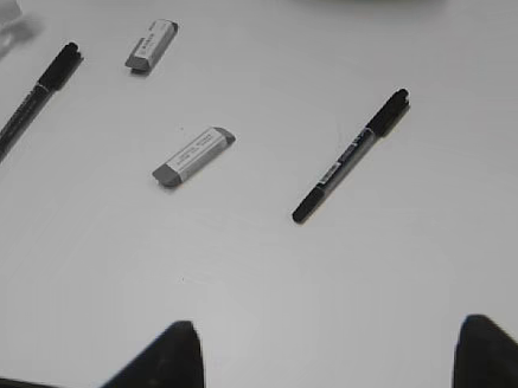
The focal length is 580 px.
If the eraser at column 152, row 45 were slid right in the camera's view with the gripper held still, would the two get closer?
Yes.
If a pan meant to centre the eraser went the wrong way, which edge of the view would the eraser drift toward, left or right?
Left.
